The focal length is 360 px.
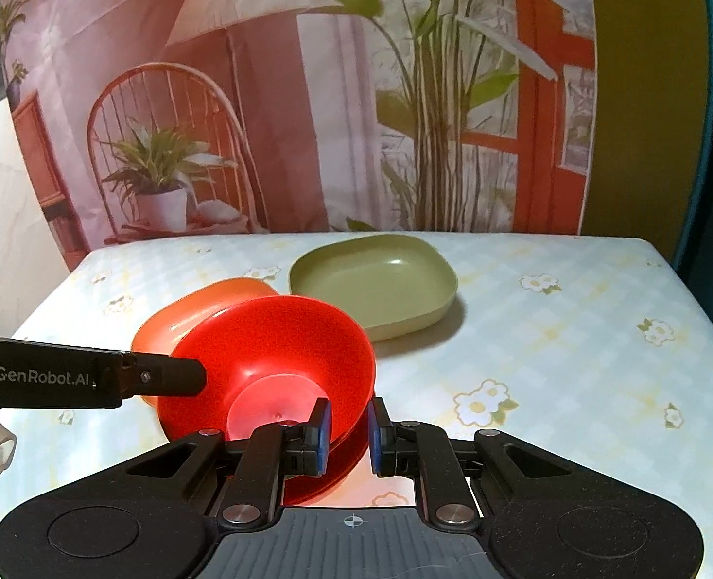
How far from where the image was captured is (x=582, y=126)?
38.7cm

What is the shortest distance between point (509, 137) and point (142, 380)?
48.9 centimetres

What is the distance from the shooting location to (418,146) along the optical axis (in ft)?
1.571

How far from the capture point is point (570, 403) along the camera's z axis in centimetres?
22.7

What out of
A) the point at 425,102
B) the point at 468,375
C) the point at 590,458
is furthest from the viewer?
the point at 425,102

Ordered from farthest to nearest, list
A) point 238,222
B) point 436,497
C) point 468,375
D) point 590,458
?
1. point 238,222
2. point 468,375
3. point 590,458
4. point 436,497

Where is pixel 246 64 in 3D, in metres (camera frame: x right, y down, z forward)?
(-0.160, -0.340, 0.450)

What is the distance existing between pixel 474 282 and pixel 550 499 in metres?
0.329

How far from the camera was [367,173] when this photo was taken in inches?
20.68

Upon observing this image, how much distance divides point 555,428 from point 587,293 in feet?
0.603

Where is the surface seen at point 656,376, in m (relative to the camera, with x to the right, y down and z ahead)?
(0.260, 0.067, 0.226)

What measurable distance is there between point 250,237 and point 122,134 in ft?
1.230

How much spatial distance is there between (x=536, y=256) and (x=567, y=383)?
200 millimetres

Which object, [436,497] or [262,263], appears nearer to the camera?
[436,497]

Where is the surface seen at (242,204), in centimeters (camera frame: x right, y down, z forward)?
(-20.0, -15.3, 61.2)

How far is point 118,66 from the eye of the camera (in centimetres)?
46.6

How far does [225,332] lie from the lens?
18.7 cm

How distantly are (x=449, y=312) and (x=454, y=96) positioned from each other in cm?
29.3

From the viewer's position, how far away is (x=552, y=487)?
0.057m

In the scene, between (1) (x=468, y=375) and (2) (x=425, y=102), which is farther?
(2) (x=425, y=102)

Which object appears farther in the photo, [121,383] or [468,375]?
[468,375]

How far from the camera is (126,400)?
277mm

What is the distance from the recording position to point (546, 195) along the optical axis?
18.01 inches
